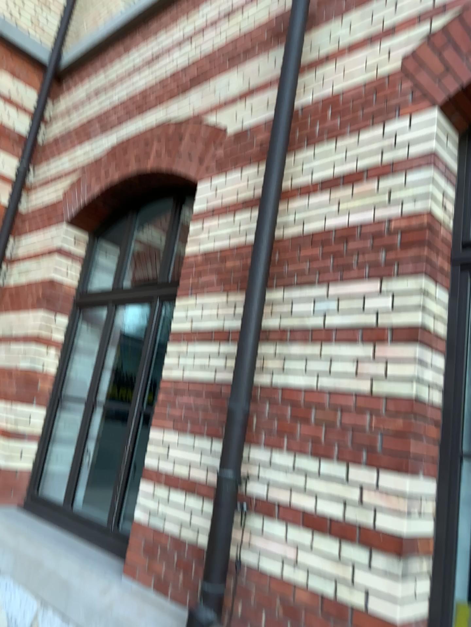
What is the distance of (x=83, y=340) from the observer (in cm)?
464

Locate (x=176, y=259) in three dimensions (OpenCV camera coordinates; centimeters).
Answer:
(-42, -34, 378)

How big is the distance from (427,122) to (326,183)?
21.2 inches

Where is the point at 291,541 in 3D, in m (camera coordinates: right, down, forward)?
(0.24, 0.97, 2.15)

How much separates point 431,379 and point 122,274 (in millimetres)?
2877

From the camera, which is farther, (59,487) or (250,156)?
(59,487)

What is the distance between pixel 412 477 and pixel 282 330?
0.90 meters

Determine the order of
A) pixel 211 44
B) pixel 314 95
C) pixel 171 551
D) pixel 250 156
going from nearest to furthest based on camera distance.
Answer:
pixel 171 551, pixel 314 95, pixel 250 156, pixel 211 44

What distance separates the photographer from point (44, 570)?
3.20 metres

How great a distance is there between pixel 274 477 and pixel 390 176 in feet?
4.79

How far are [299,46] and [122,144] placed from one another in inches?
73.5

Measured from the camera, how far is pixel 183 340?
303cm

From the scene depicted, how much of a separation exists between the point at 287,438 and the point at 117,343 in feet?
7.29

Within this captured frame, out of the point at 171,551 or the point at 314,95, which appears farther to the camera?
the point at 314,95

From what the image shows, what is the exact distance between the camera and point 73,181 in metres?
4.80

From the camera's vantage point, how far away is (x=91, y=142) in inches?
196

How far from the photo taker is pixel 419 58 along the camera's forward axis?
2449 mm

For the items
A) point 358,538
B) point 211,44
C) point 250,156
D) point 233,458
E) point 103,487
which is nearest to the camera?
point 358,538

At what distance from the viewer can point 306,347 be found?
7.89ft

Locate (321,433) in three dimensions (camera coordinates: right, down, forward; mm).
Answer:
(371, 543, 2221)

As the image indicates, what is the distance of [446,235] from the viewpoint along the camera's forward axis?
6.91 feet

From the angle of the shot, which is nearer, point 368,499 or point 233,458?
point 368,499

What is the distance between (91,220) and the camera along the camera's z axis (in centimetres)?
452
